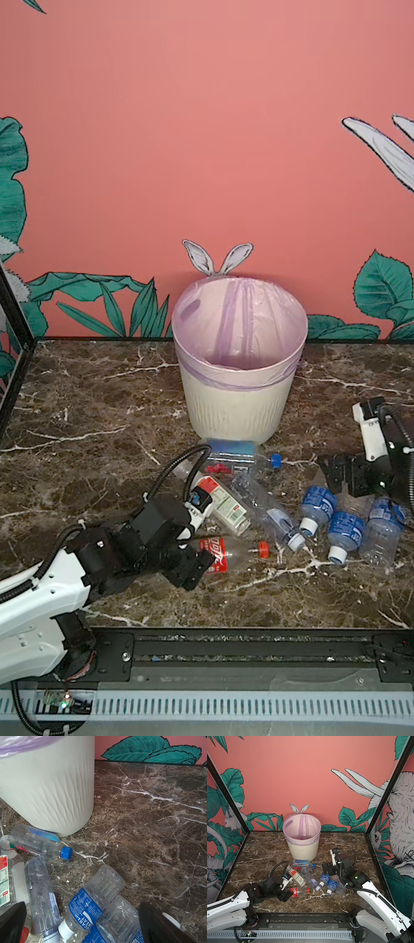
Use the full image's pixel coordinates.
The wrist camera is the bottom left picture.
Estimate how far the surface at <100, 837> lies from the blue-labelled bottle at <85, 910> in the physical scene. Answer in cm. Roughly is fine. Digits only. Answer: 19
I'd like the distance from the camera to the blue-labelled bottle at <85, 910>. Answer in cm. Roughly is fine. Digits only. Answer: 22
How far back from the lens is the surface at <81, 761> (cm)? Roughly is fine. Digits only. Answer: 19
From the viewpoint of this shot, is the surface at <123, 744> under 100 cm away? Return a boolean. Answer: True
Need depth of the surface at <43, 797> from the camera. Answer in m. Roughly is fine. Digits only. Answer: 0.19
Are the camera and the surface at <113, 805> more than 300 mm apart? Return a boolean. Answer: True
